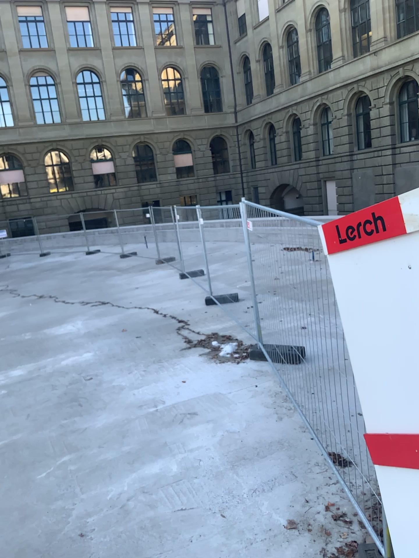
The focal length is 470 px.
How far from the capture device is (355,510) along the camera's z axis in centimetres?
315

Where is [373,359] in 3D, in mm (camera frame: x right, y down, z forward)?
(722, 381, 2047)

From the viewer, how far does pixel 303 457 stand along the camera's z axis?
3793 mm

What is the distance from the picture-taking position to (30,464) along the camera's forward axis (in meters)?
4.11

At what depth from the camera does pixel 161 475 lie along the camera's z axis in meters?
3.74

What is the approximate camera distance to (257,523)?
316cm

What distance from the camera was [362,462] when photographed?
144 inches

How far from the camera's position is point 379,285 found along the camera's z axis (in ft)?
6.49

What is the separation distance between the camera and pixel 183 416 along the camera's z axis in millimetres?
4578

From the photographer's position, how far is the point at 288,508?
3273 millimetres

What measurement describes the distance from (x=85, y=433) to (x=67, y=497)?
0.90 metres

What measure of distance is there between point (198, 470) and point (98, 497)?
2.61ft

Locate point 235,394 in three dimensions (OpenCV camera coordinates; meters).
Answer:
(0.28, 1.28, 4.89)

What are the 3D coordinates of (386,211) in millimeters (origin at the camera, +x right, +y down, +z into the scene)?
(712, -246, 1868)

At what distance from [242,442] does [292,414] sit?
2.13ft
